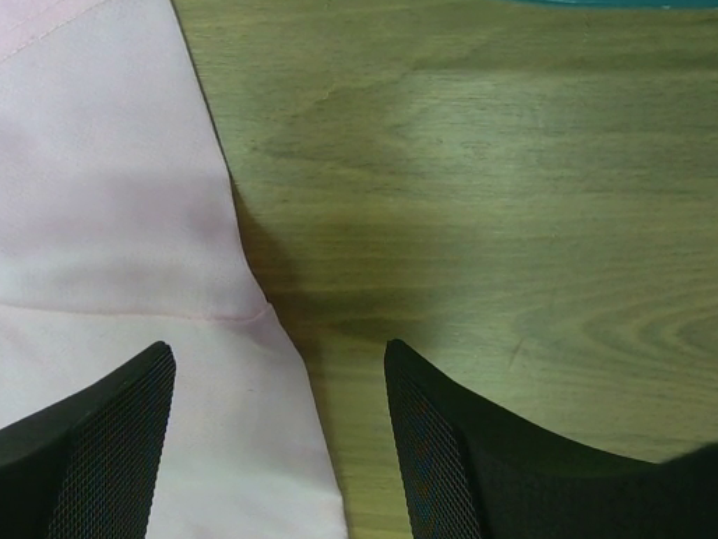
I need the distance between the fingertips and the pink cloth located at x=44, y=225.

Looks like 9.9 cm.

